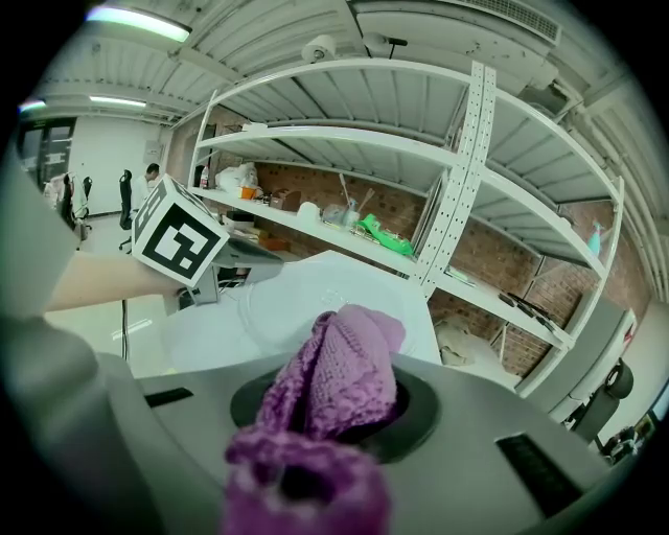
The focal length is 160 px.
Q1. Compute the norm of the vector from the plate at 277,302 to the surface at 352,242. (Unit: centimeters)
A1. 45cm

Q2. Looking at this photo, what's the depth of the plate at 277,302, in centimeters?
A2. 20cm

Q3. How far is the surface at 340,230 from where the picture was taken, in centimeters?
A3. 69cm

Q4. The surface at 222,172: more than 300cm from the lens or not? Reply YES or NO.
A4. NO

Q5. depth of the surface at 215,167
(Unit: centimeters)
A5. 175cm

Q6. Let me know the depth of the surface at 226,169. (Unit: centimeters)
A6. 120cm

